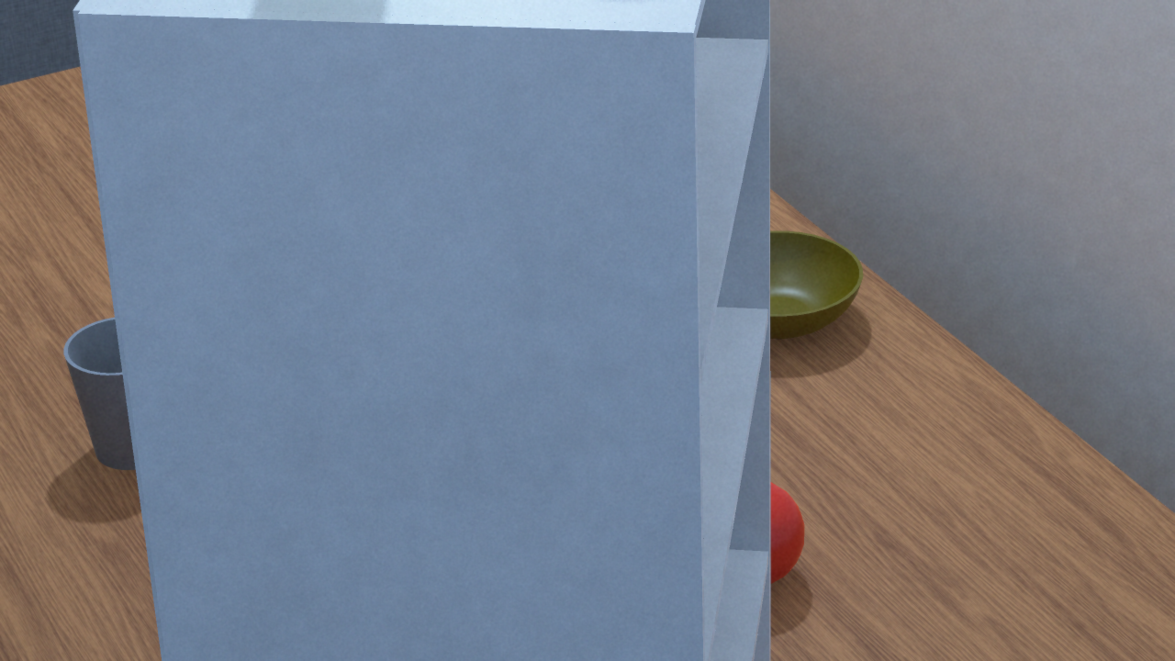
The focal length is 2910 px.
[request] How far away from the viewer does the spot at pixel column 85, row 359 sit (m)? No need to be exact. Number only.
[reply] 2.2
[request] How far is it from the spot at pixel column 607, row 487 over to the spot at pixel column 548, row 645 (m)? No need to be exact. Number only.
[reply] 0.1
[request] Give me the range from the camera to the spot at pixel column 75, row 355. [m] No need to be exact. Number only.
[reply] 2.1
[request] What's the z-distance of the spot at pixel column 831, row 284 from the camera (m)? No need to be exact. Number only.
[reply] 2.3
[request] Looking at this photo, is the spot at pixel column 1053, row 248 or the spot at pixel column 554, row 274 farther from where the picture was taken?
[reply] spot at pixel column 1053, row 248
